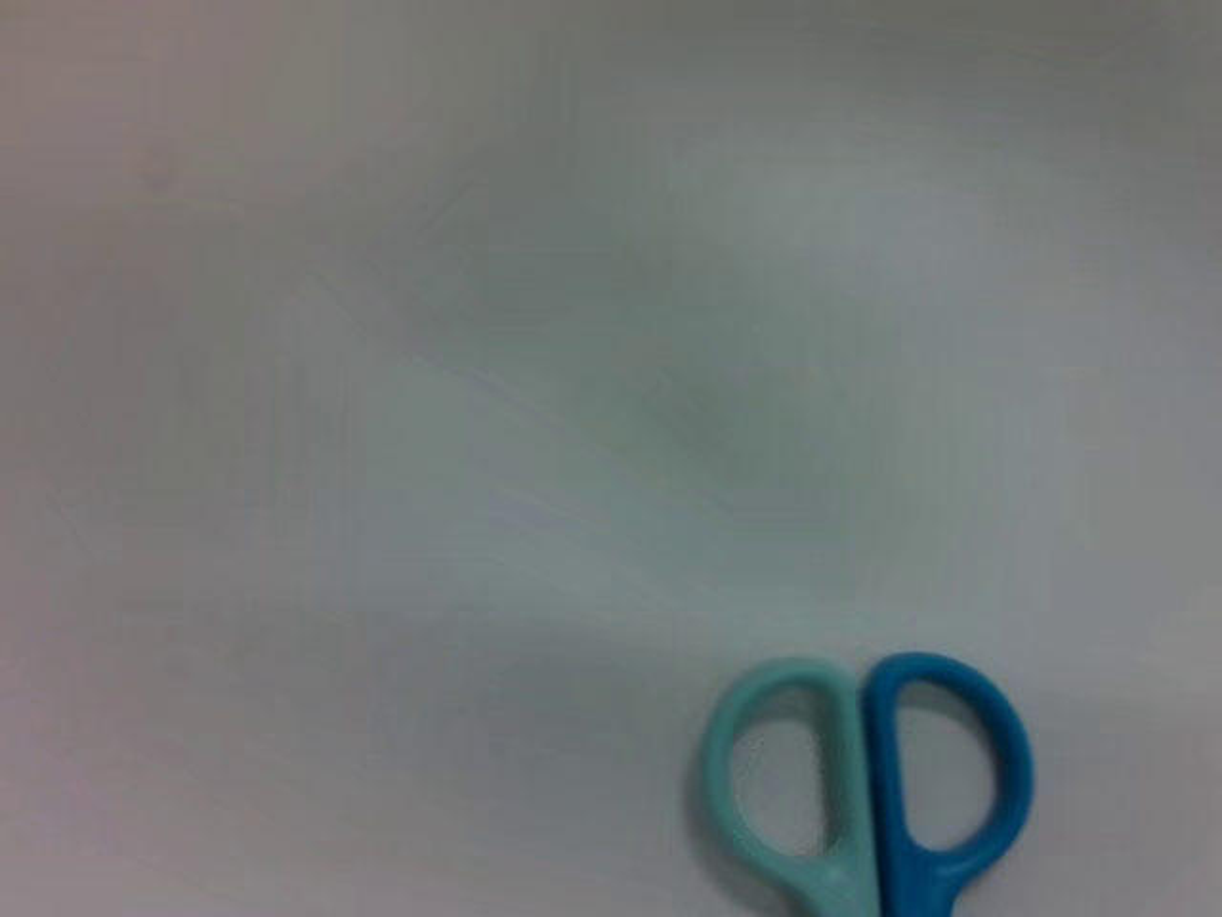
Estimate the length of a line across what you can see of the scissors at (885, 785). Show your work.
True span: about 5.2 cm
Edge pixels: (703, 785), (1033, 785)
Span in the image = 1033 - 703 = 330 px
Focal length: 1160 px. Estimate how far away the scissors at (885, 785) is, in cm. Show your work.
Distance from the camera = focal length * true span / span in the image = 1160 * 5.2 / 330 = 18.3 cm
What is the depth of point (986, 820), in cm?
18.5
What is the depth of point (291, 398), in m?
0.20
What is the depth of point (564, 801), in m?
0.18
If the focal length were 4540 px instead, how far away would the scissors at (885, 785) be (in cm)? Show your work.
Distance from the camera = focal length * true span / span in the image = 4540 * 5.2 / 330 = 71.5 cm
